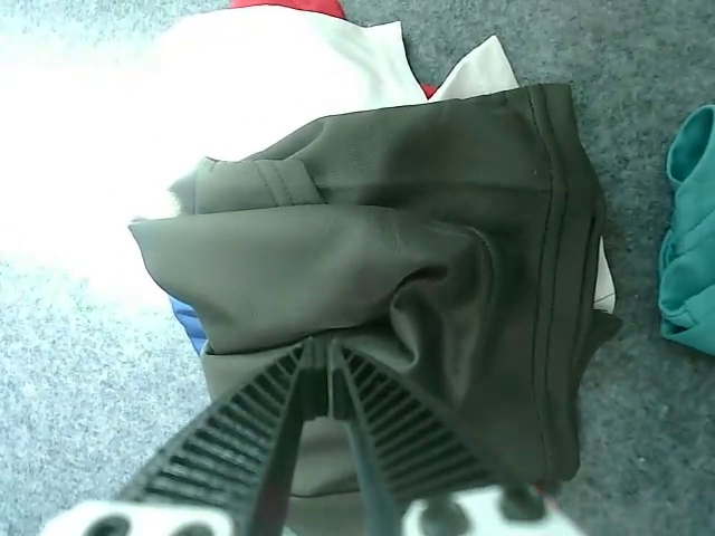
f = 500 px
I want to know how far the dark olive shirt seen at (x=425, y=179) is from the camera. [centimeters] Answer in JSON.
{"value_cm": 21.6}

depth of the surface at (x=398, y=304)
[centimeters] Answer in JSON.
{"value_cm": 20.3}

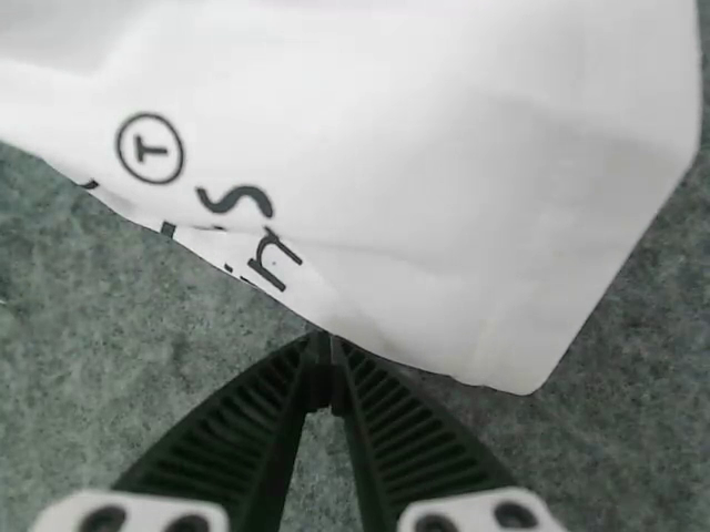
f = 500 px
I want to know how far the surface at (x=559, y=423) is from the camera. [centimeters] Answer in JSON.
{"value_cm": 13.4}

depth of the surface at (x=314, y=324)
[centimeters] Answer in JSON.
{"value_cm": 13.8}

